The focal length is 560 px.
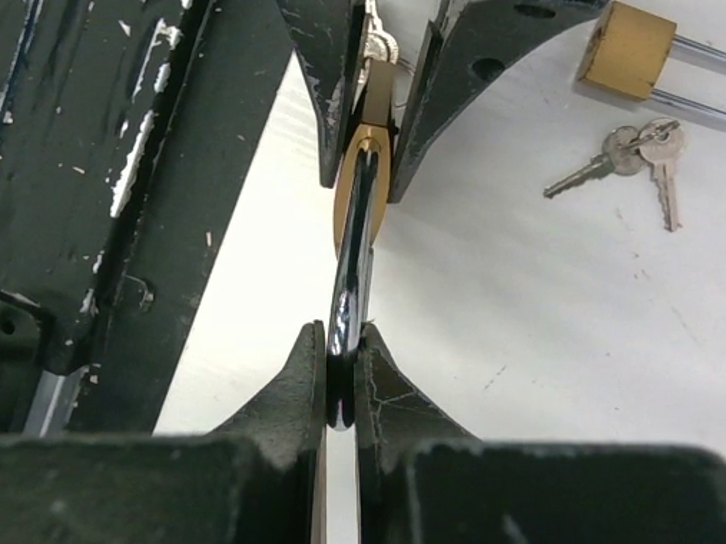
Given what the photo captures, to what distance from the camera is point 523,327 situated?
23.5 centimetres

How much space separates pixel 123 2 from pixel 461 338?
196 mm

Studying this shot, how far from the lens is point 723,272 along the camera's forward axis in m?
0.23

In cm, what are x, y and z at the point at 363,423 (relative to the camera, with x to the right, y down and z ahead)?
(0.0, 2.2, 8.3)

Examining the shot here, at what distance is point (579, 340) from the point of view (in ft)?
0.77

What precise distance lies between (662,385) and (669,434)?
22 millimetres

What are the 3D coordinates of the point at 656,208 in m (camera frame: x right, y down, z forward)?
(0.118, -0.026, 0.226)

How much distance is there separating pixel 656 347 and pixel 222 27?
22.7cm

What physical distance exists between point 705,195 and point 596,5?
0.17 meters

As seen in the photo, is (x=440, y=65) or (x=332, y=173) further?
(x=332, y=173)

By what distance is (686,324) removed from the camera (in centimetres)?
23.2

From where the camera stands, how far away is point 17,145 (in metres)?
0.23

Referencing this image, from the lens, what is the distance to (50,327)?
242mm

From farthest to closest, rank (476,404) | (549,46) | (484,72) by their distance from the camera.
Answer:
(476,404) > (549,46) > (484,72)

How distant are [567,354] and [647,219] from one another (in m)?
0.06

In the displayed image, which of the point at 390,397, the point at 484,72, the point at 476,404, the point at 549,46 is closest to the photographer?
the point at 390,397

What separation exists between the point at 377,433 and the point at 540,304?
0.17 metres

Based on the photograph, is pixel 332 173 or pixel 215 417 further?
pixel 215 417

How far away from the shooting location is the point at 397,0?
0.722 ft

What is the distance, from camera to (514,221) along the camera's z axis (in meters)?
0.23

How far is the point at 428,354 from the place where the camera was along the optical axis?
0.24m

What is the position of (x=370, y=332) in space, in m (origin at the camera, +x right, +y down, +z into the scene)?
(0.002, 0.015, 0.134)

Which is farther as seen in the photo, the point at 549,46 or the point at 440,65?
the point at 549,46
